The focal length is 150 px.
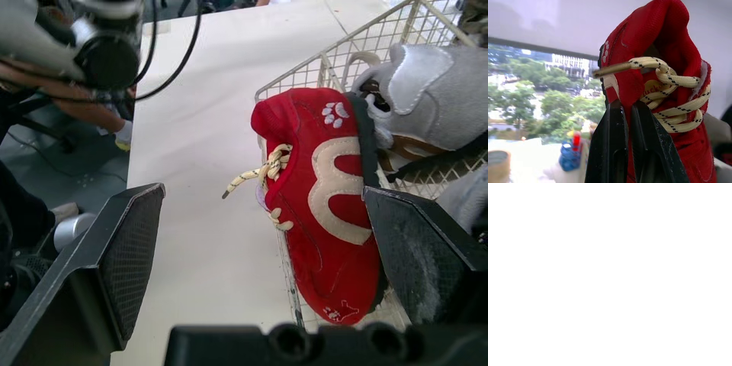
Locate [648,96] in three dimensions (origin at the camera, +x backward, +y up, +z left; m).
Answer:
(-0.096, -0.003, -0.024)

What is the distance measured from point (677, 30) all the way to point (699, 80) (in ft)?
0.105

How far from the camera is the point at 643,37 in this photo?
0.260ft

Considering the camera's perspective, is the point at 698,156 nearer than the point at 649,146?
No

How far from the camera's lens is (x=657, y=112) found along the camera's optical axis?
0.098m

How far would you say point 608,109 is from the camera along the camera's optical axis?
0.078 m

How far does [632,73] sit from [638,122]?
0.026 metres

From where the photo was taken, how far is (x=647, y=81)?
98 mm

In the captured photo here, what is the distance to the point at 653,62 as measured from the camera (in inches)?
3.23

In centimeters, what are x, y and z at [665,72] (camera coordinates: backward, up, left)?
(-8.8, 1.1, -3.2)

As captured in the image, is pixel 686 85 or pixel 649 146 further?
pixel 686 85

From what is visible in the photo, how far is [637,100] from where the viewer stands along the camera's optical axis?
3.35 inches

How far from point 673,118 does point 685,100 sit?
14 mm

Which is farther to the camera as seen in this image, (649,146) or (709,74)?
(709,74)

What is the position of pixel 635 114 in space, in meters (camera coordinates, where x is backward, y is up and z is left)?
(-0.077, -0.012, -0.012)

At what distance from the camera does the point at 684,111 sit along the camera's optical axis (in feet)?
0.287

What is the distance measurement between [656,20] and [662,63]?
23mm

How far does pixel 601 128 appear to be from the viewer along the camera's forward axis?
70mm

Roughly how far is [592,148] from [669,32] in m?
0.077

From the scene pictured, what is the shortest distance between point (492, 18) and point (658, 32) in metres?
1.052

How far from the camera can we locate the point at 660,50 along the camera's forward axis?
9.9cm
